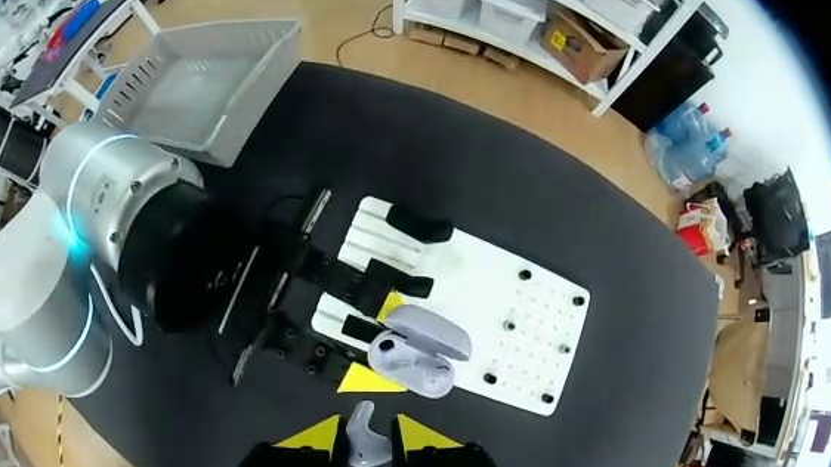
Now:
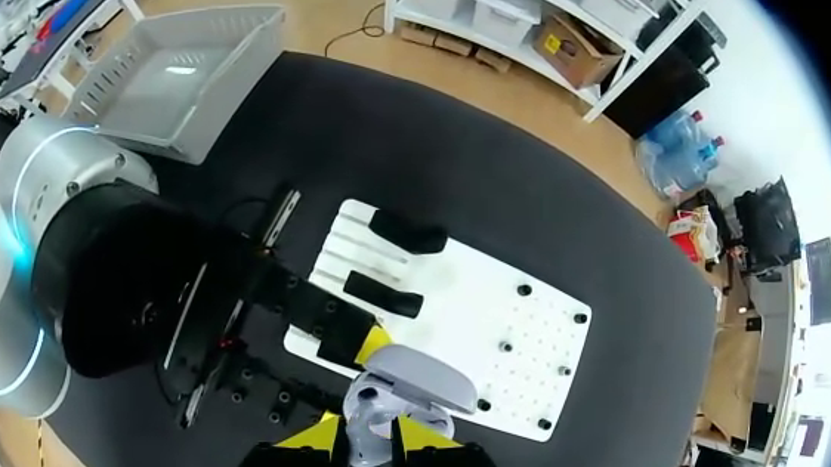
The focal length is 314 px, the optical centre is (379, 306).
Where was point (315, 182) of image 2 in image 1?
[338, 182]
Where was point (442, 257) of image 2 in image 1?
[450, 246]
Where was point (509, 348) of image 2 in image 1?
[512, 327]
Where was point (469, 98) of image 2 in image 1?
[479, 96]
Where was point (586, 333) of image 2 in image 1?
[584, 314]
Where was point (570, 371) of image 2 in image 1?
[570, 350]
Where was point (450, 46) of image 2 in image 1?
[458, 45]
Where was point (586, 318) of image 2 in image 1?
[584, 301]
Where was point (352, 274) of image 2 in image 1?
[372, 261]
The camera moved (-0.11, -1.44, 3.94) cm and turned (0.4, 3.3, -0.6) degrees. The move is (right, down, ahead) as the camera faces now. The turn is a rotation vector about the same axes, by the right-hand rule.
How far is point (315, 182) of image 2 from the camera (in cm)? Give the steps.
In image 1: (338, 182)
Lens distortion: too large to triangulate
Estimated depth ≈ 30.0 cm
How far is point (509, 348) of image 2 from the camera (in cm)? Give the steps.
In image 1: (512, 327)
Lens distortion: too large to triangulate
Estimated depth ≈ 28.0 cm
